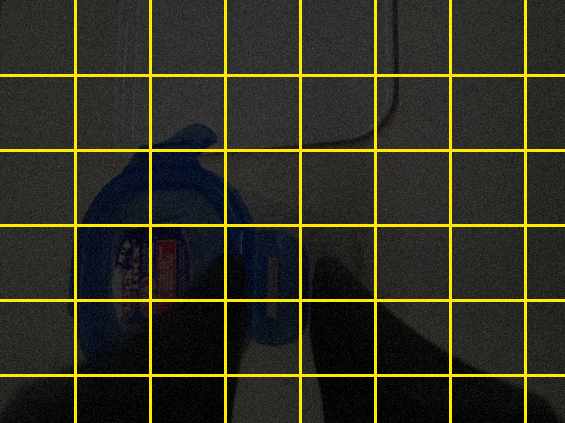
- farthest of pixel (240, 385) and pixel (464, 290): Pixel (240, 385).
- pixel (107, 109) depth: 43.9 centimetres.
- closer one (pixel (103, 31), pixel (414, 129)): Pixel (414, 129).
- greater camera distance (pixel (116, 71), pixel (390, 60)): Pixel (116, 71).
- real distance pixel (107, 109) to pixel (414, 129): 30.3 centimetres.
